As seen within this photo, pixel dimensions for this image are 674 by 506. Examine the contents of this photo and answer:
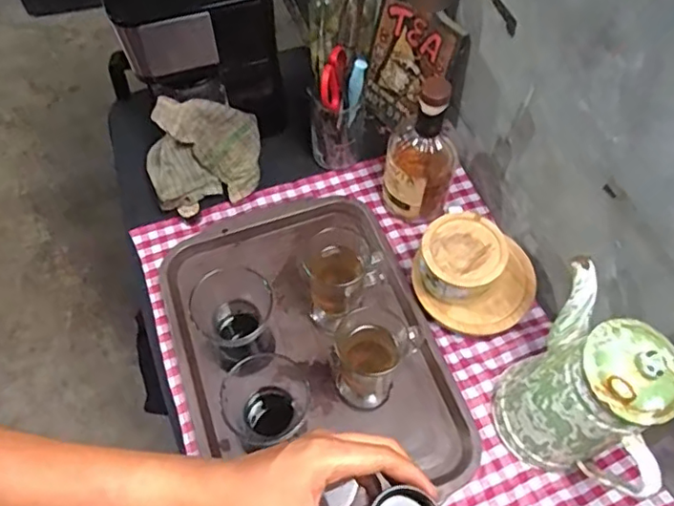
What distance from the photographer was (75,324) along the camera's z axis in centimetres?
157.5

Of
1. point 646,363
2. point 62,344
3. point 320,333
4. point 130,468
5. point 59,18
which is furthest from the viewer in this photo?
point 59,18

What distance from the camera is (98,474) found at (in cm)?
36.3

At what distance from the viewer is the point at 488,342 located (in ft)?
2.446

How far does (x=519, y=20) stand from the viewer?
0.647 metres

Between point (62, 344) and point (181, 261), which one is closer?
point (181, 261)

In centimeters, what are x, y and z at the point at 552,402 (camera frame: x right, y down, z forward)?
(21.5, 14.9, 58.2)

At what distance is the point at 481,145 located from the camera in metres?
0.823

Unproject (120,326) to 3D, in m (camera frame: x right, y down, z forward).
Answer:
(-0.583, 0.199, 1.568)

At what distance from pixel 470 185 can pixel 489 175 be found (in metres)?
0.055

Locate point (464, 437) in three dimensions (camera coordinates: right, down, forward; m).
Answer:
(0.149, 0.215, 0.678)

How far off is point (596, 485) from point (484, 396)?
0.154 m

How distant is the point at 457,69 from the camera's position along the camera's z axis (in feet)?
2.620

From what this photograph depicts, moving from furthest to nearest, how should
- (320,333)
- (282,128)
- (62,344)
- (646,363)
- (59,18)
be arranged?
(59,18) > (62,344) > (282,128) > (320,333) > (646,363)

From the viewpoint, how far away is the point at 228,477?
1.226 feet

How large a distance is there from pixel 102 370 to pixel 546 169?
1193 mm

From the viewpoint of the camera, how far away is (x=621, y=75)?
1.717 feet

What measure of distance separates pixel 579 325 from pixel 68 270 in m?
1.458

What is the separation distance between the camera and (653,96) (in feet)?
1.620

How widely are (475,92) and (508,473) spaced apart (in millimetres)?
490

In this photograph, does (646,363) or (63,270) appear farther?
(63,270)

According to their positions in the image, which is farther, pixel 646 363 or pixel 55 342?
pixel 55 342

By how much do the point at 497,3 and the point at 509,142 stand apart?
0.554 ft
